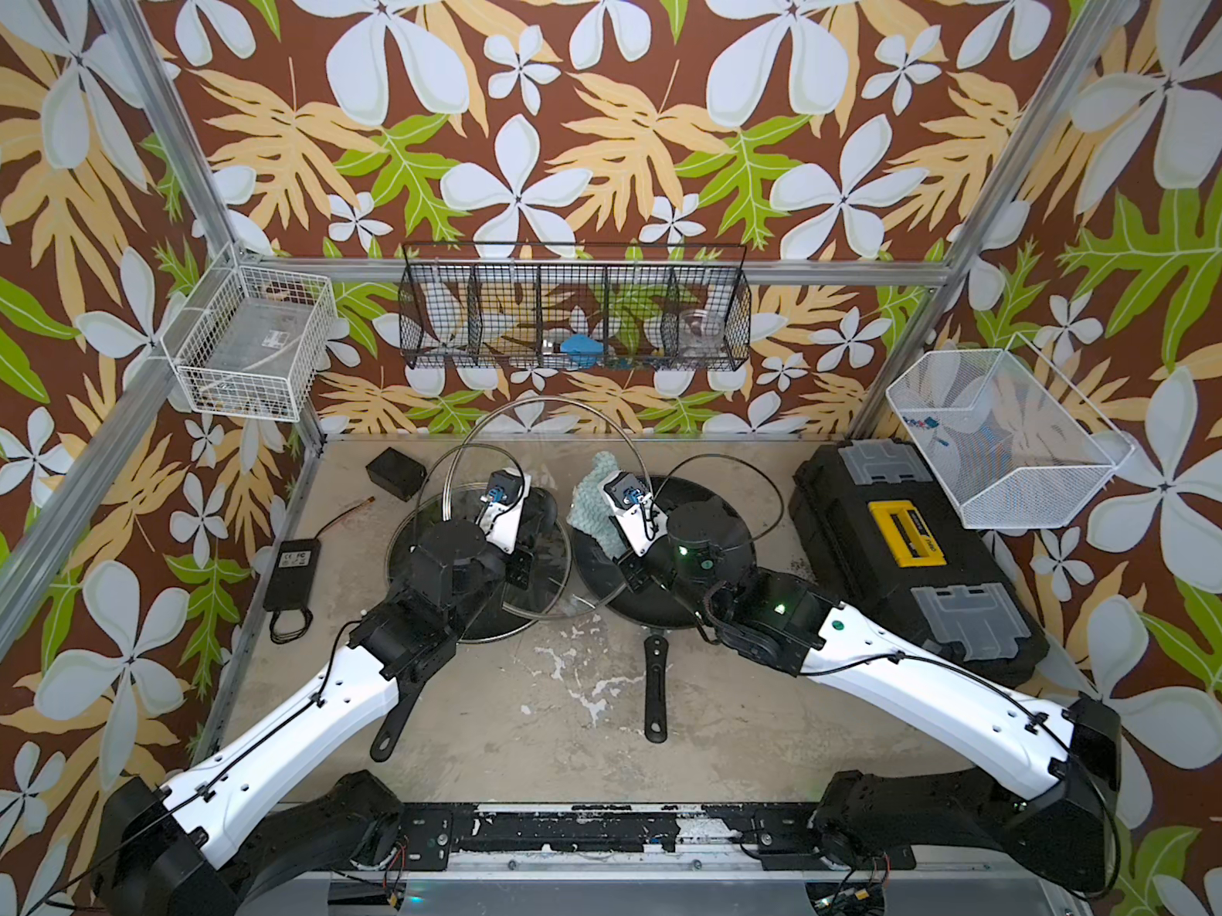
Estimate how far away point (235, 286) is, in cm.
91.1
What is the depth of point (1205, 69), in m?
0.586
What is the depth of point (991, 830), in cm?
47.8
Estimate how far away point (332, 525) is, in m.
1.082
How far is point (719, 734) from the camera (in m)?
0.847
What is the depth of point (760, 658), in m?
0.513
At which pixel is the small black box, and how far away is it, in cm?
(402, 479), 110.0 cm
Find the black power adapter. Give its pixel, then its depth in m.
(293, 576), 1.001 m
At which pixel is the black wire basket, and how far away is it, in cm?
(584, 308), 102.0 cm
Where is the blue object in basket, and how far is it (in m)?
(584, 349), 0.952 m
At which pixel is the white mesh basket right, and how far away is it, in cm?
(1013, 444), 83.2 cm
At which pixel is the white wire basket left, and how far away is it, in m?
(252, 341), 0.871 m
